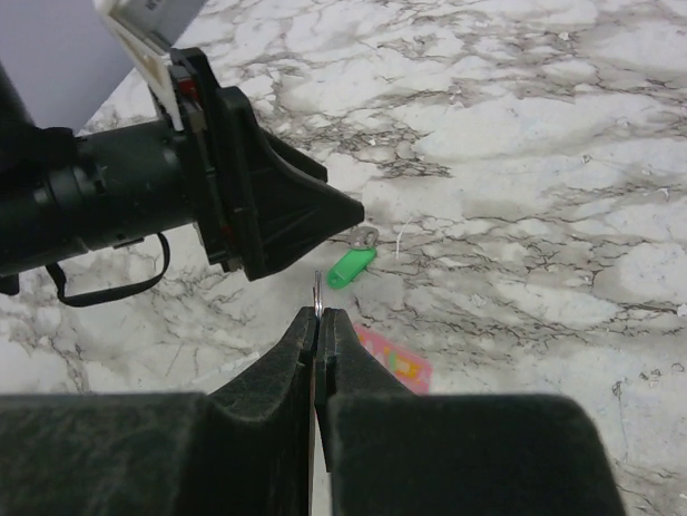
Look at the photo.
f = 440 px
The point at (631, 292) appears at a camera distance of 28.1 cm.
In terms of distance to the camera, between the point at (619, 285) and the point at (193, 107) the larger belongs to the point at (619, 285).
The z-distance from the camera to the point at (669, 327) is 26.5 cm.
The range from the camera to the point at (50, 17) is 60.2 cm.
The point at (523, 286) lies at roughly 30.6 cm from the camera.
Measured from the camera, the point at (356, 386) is 8.1 cm away.
